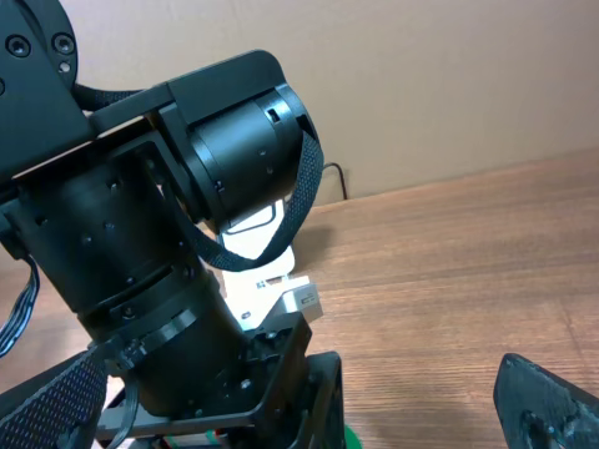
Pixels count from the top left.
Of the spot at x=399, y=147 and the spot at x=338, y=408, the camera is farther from the spot at x=399, y=147.
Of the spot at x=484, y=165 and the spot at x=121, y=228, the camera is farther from the spot at x=484, y=165.
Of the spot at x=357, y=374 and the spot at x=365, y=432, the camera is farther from the spot at x=357, y=374.
